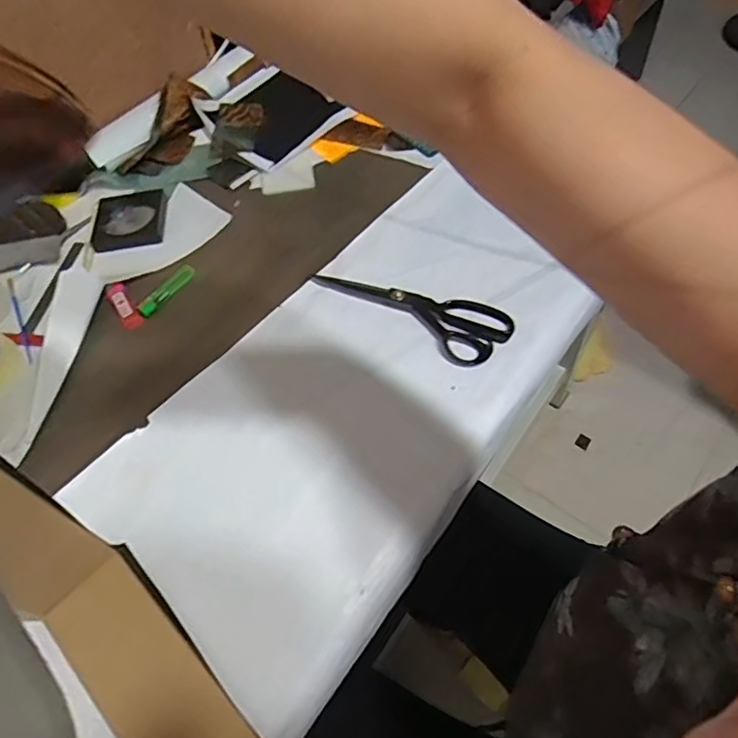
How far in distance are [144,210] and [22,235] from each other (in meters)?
0.17

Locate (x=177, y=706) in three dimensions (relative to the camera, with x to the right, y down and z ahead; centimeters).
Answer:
(-14.7, 25.9, 45.1)

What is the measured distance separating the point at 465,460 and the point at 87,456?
38.0cm

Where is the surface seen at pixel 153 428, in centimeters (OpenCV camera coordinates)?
(-22.2, 6.1, 59.8)

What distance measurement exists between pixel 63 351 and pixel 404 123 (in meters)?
0.52

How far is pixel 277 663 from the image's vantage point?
1.563 ft

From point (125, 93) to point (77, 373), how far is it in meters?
0.48

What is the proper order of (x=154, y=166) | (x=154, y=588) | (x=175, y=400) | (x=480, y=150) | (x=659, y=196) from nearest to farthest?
(x=659, y=196) < (x=480, y=150) < (x=154, y=588) < (x=175, y=400) < (x=154, y=166)

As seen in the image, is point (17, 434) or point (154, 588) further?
point (17, 434)

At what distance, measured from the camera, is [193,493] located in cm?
56.1

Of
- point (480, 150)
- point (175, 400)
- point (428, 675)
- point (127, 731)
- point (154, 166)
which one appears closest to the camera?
point (480, 150)

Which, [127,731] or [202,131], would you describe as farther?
[202,131]

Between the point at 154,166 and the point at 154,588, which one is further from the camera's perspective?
the point at 154,166

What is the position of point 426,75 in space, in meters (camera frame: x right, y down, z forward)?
(0.026, -0.136, 0.262)

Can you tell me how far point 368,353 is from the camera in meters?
0.64

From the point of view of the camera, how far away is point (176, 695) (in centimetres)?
45.5

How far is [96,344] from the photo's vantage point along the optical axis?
666mm

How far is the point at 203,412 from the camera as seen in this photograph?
60.2 centimetres

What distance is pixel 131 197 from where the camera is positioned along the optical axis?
0.80 m

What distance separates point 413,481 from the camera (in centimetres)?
56.2

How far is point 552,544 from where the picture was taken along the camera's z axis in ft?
2.12

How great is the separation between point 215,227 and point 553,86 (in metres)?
0.59

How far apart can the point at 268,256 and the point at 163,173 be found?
0.27 metres
